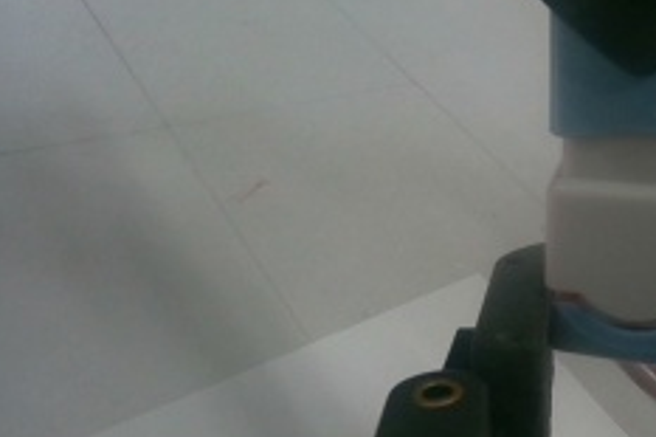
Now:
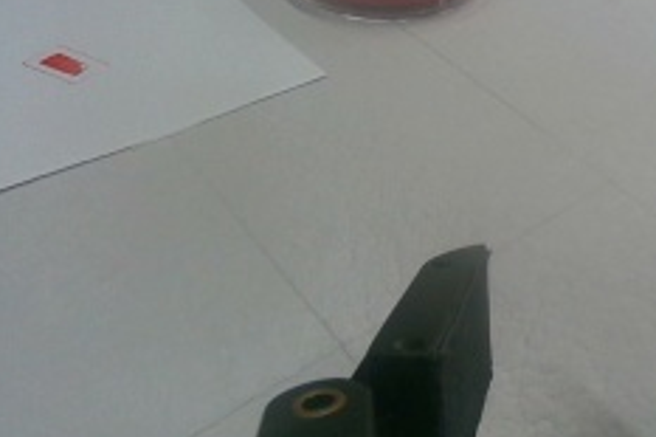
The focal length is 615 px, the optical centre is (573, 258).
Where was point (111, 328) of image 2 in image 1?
out of view
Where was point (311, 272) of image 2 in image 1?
out of view
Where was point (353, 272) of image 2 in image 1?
out of view
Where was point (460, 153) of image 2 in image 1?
out of view
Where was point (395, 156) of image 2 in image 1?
out of view
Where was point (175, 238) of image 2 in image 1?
out of view
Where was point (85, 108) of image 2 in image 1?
out of view
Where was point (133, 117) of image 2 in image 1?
out of view
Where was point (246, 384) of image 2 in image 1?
out of view
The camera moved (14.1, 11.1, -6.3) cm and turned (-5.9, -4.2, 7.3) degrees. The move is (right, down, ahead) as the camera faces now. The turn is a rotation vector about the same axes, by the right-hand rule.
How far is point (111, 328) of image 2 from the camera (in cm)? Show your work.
Match in image 1: out of view, so can't triangulate
Estimated depth ≈ 13.7 cm
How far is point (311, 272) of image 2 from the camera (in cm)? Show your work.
Match in image 1: out of view, so can't triangulate
Estimated depth ≈ 15.4 cm
